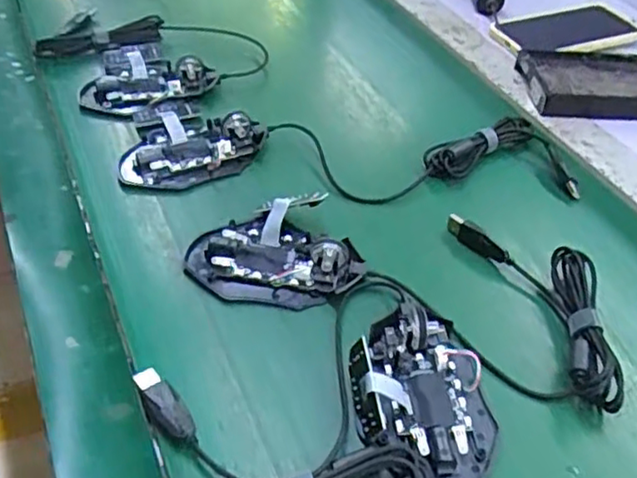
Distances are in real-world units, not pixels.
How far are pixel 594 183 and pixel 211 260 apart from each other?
0.31m

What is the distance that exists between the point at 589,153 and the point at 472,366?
279 mm

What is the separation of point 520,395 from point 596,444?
0.157 ft

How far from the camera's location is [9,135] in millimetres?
533

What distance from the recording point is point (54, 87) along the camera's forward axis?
574 millimetres

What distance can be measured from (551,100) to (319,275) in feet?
1.01

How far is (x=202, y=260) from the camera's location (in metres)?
0.43

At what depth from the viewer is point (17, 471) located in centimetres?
106.7

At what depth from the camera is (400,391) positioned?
35.9 centimetres

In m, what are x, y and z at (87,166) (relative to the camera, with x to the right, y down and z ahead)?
(-0.179, -0.056, 0.504)

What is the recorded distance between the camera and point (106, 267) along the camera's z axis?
17.53 inches

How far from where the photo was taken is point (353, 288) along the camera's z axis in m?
0.42

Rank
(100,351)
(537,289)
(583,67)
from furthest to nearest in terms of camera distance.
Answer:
(583,67), (537,289), (100,351)

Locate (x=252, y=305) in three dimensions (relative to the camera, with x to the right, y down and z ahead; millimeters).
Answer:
(-43, 43, 419)

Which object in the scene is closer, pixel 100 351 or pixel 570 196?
pixel 100 351

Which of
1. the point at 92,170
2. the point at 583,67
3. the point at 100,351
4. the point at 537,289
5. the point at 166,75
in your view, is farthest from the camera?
the point at 583,67

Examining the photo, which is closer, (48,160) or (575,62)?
(48,160)

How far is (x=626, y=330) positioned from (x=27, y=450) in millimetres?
1007

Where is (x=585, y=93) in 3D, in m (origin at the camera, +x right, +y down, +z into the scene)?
(0.253, -0.137, 0.603)

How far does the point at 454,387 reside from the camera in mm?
371

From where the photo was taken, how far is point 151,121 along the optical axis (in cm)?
54.1

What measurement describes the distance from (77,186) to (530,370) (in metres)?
0.35

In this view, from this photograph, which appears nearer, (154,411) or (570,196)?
(154,411)
